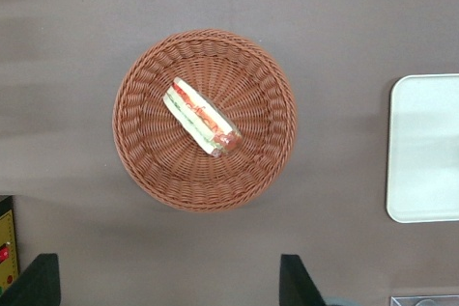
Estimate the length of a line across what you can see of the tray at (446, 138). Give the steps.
Physical size ≈ 25.3 cm
Edge pixels: (446, 74), (446, 220)
Apparent size = 220 − 74 = 146 px
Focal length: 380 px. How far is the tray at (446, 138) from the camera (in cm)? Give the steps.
Distance from the camera = focal length × physical size / apparent size = 380 × 25.3 / 146 = 65.8 cm
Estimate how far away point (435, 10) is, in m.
0.598
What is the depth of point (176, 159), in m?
0.619
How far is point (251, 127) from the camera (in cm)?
60.8
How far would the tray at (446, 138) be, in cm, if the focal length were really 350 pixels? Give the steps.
Distance from the camera = focal length × physical size / apparent size = 350 × 25.3 / 146 = 60.7 cm
